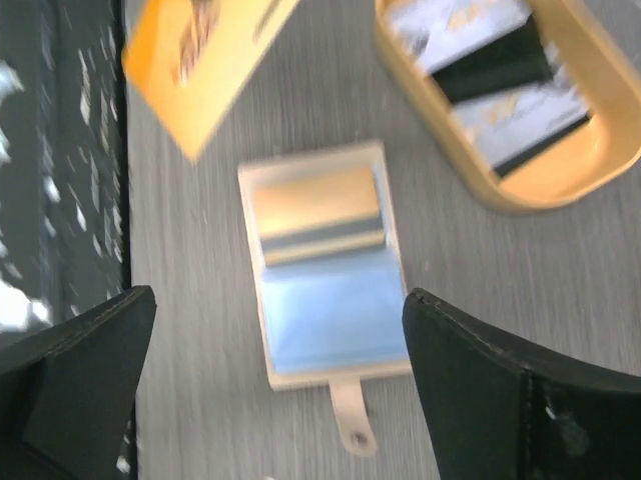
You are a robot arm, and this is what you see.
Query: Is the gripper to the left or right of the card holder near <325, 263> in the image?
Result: left
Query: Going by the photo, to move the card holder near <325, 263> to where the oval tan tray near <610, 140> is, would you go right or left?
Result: right
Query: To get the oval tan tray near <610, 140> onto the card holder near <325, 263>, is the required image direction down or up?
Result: down
